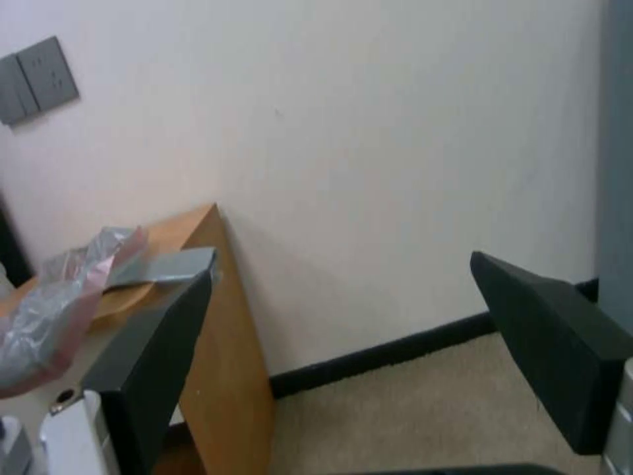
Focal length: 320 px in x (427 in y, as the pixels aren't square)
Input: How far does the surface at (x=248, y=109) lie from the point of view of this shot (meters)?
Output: 0.672 meters
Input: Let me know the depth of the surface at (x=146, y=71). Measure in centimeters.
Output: 65.0 centimeters
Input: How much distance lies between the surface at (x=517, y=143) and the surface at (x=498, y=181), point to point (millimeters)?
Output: 69 millimeters
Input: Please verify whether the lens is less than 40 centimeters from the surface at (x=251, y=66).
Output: no
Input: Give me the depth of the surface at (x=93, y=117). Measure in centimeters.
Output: 67.6 centimeters
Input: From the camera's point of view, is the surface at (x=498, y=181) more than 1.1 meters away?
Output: no
